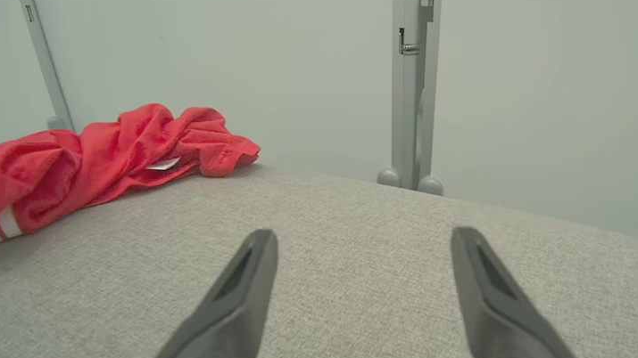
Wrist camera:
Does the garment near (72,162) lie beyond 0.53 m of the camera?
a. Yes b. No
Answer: b. No
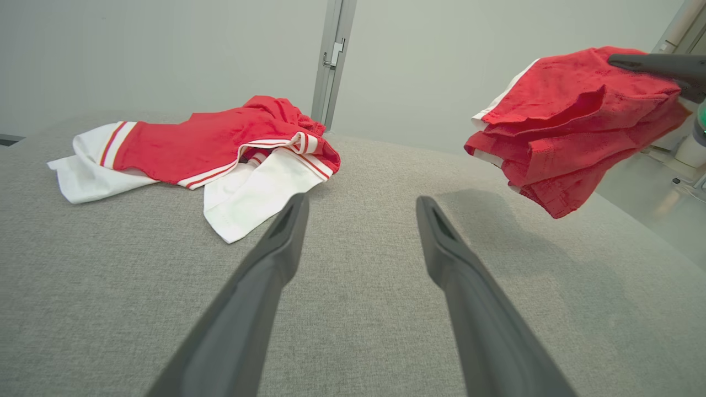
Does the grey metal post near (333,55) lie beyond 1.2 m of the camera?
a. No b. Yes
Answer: a. No
